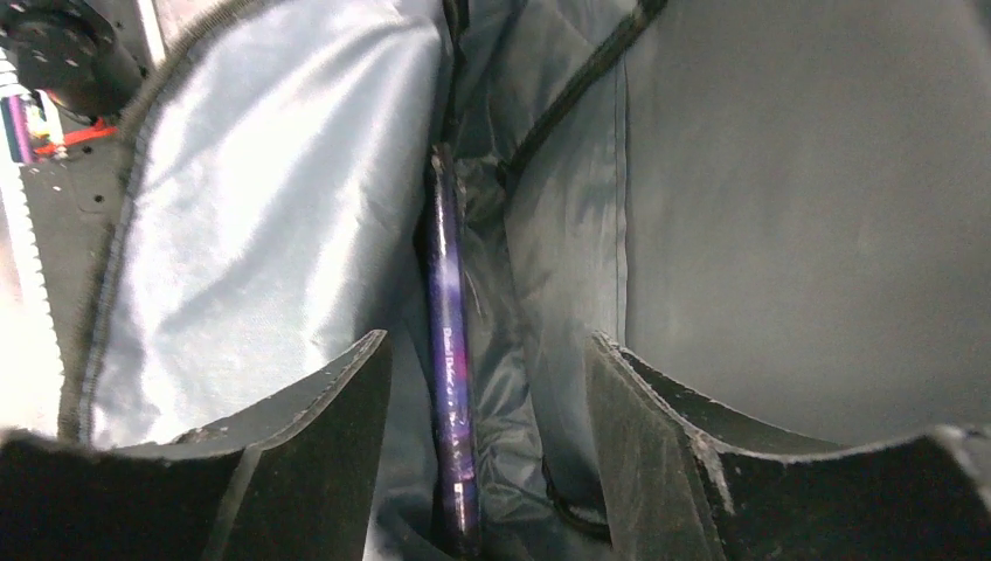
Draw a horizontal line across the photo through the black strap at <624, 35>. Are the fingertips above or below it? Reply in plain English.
In the photo, the fingertips are below the black strap at <624, 35>.
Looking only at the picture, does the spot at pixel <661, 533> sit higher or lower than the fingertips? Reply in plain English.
In the picture, the spot at pixel <661, 533> appears lower than the fingertips.
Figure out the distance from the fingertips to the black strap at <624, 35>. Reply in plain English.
The distance separating the black strap at <624, 35> from the fingertips is 0.201m.
